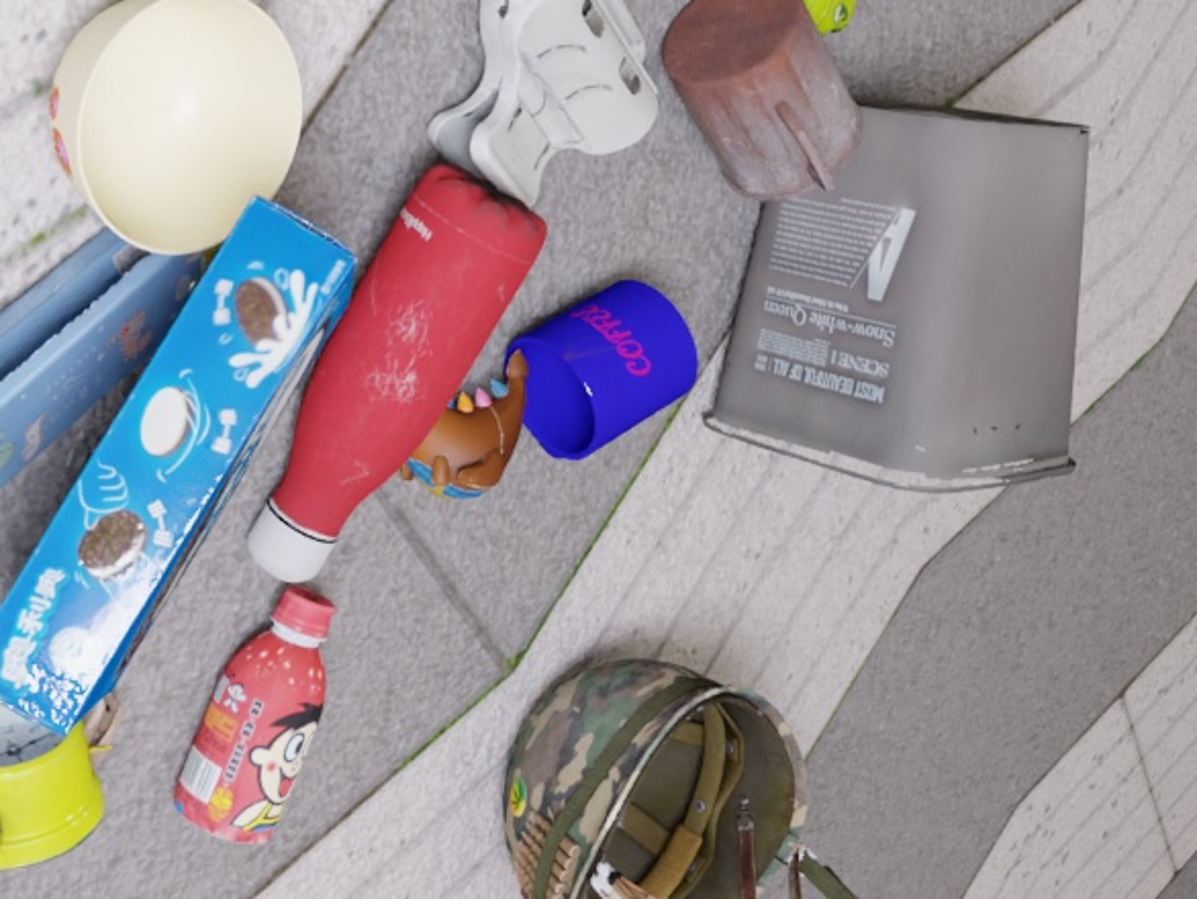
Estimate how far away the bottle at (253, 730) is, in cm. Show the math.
Edges: (312, 589), (214, 836)
Actual size across the view ≈ 14.7 cm
Size in pixels = sqrt((312 - 214)^2 + (836 - 589)^2) = 266 px
Focal length ≈ 1870 px
Distance from the camera = focal length * actual size / size in pixels = 1870 * 14.7 / 266 = 103.3 cm
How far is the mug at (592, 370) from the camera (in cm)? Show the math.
Edges: (521, 422), (687, 325)
Actual size across the view ≈ 11.5 cm
Size in pixels = sqrt((687 - 521)^2 + (422 - 325)^2) = 192 px
Distance from the camera = focal length * actual size / size in pixels = 1870 * 11.5 / 192 = 112.0 cm
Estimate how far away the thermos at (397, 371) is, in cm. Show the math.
Edges: (494, 189), (268, 573)
Actual size across the view ≈ 23.6 cm
Size in pixels = sqrt((494 - 268)^2 + (573 - 189)^2) = 446 px
Distance from the camera = focal length * actual size / size in pixels = 1870 * 23.6 / 446 = 99.0 cm
